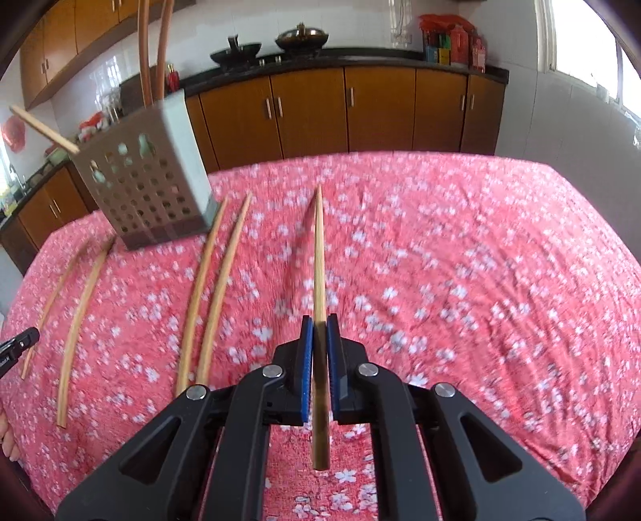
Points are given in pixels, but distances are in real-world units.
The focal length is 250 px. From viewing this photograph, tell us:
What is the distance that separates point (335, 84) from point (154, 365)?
136.4cm

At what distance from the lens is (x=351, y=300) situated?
0.173 m

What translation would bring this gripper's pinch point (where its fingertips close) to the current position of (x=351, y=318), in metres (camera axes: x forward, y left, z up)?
(0.035, -0.020, -0.003)

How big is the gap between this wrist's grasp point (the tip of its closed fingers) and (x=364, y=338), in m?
0.039

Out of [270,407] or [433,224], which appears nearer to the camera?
[270,407]

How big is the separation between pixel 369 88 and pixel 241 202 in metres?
1.230

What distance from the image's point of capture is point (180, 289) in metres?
0.192

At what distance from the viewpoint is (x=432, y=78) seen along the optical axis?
3.390 ft

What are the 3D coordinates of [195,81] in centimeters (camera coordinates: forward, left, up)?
(124.6, 88.7, 127.6)

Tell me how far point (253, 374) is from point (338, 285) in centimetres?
11.6

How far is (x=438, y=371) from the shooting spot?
12.9 centimetres

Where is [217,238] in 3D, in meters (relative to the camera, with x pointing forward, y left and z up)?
(0.236, 0.104, 0.023)

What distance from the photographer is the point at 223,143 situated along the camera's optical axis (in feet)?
3.910

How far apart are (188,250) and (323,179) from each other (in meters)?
0.179

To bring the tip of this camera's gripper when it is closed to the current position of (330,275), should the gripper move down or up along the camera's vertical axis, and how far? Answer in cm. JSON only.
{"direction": "up", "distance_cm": 2.5}

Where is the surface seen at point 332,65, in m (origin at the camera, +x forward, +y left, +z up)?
(0.971, -0.065, 0.996)

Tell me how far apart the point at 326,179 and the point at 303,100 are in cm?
109.3

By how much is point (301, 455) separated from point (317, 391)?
4.5 centimetres

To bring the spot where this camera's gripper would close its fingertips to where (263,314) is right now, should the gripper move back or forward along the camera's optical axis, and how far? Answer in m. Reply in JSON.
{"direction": "forward", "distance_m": 0.042}

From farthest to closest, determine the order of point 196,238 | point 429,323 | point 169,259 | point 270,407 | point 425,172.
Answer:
1. point 425,172
2. point 196,238
3. point 169,259
4. point 429,323
5. point 270,407

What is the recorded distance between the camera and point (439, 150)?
1.395 m

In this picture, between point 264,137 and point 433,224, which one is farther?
point 264,137

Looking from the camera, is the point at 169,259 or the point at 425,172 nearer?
the point at 169,259

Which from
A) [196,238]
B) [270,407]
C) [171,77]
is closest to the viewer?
[270,407]

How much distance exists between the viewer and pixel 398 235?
21.8 centimetres

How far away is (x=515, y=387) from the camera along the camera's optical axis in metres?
0.108

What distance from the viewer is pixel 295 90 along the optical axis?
105.1 cm
